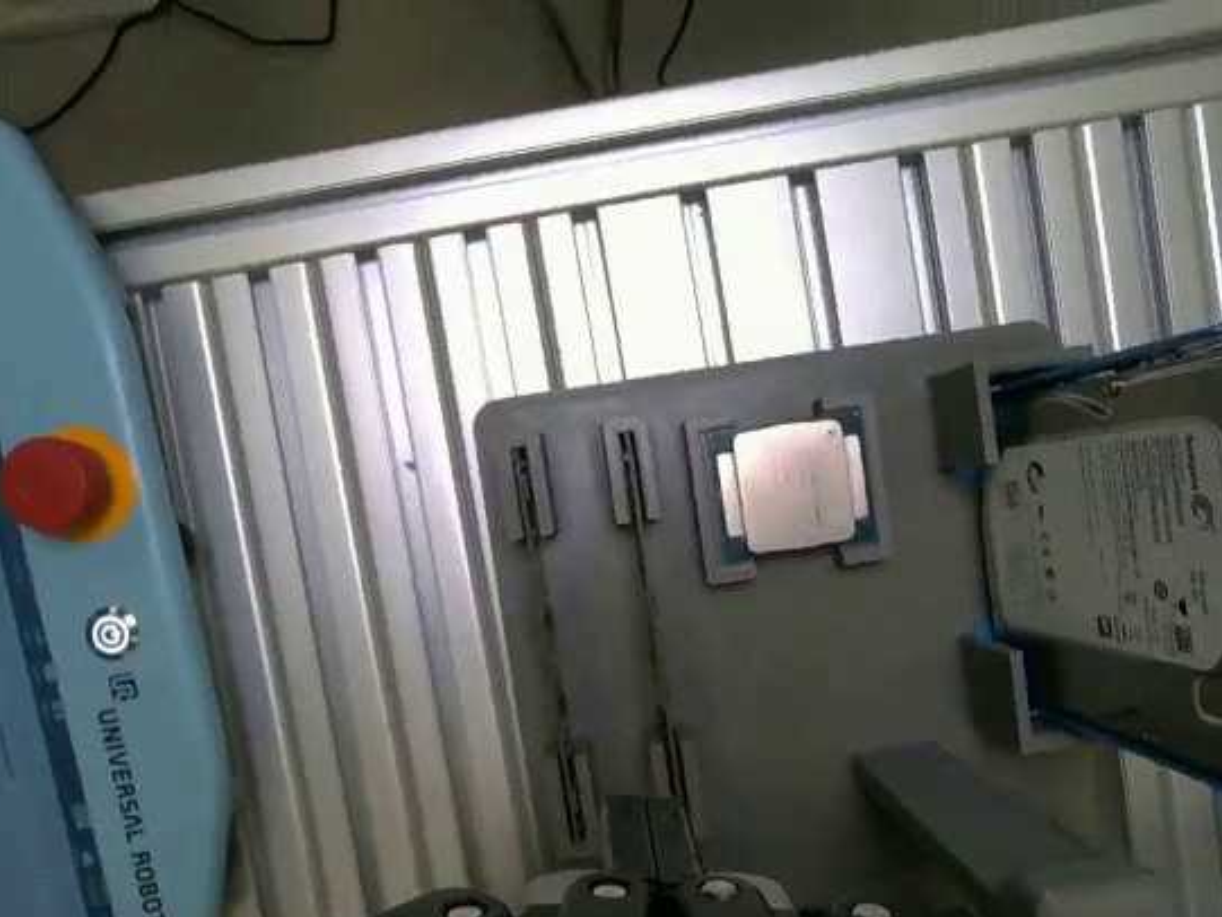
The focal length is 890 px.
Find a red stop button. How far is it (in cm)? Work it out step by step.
Position in the image: (57, 486)
Opposite edges: (54, 437), (54, 534)
Span in pixels = 534 - 437 = 97 px
Actual span ≈ 2.9 cm
Depth = focal length * actual span / span in pixels = 890 * 2.9 / 97 = 26.6 cm
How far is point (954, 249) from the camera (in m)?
0.319
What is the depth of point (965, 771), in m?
0.282
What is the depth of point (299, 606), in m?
0.330
